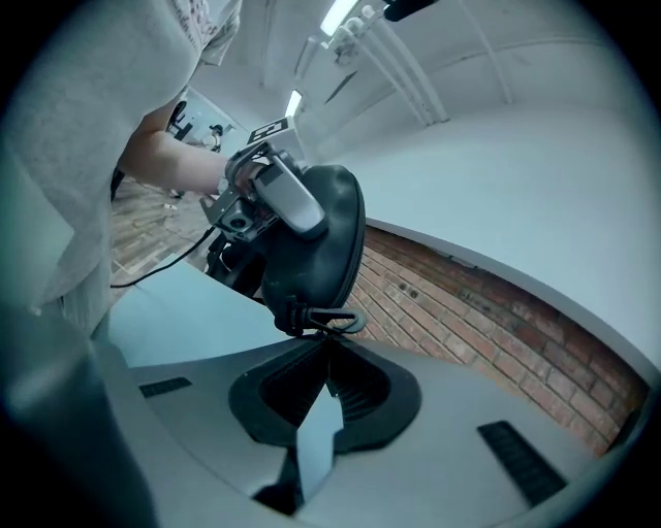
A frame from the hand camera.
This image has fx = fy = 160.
- lens-to-point [312, 130] distance (centimetres): 271.8
- distance camera to point [301, 213] (centimetres): 10.0
- point [358, 130] distance from viewpoint (centimetres): 200.1
- point [376, 364] ↔ point [312, 130] distance (centimetres): 390.8
